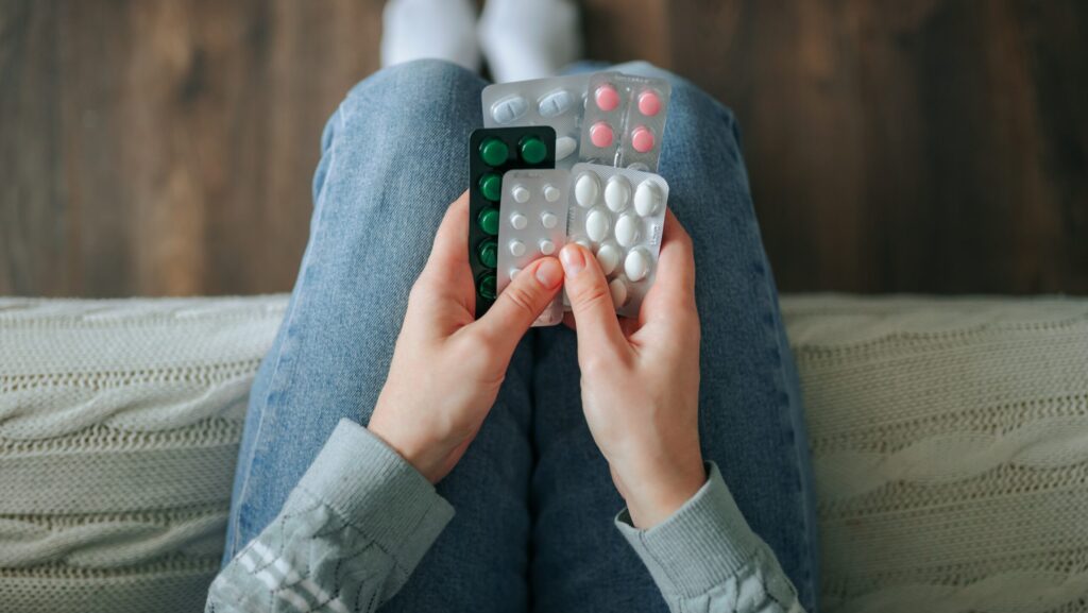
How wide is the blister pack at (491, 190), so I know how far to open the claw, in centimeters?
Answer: It measures about 4.4cm.
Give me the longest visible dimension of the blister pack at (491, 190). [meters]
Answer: It measures roughly 0.100m.
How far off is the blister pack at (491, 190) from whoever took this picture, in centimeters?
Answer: The depth is 49.3cm.
